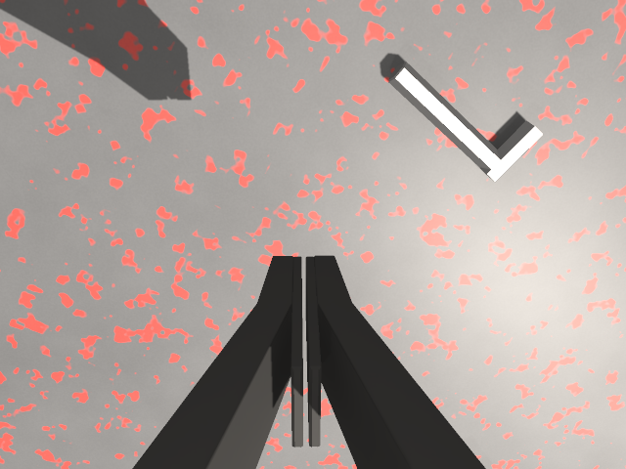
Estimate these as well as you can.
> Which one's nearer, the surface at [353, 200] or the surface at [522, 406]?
The surface at [353, 200].
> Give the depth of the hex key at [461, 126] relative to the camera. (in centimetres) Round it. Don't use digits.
Seventeen centimetres.
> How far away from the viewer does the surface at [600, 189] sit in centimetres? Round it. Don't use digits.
Nineteen centimetres.
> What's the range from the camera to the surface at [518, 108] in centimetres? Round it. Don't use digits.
Eighteen centimetres.
